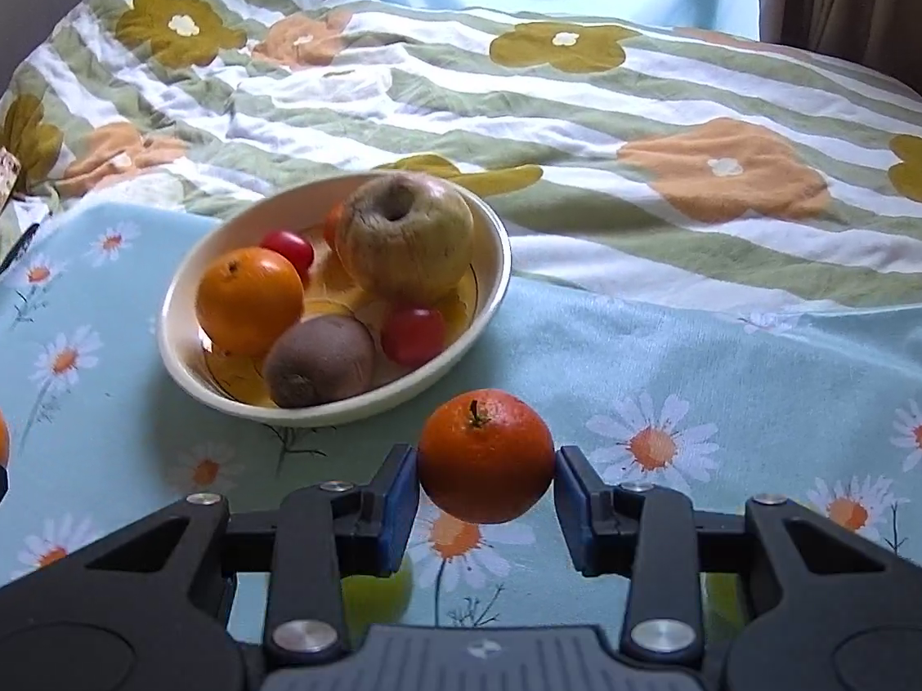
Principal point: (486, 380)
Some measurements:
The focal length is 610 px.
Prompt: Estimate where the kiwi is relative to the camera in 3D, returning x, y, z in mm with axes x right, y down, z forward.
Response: (-69, 19, 259)

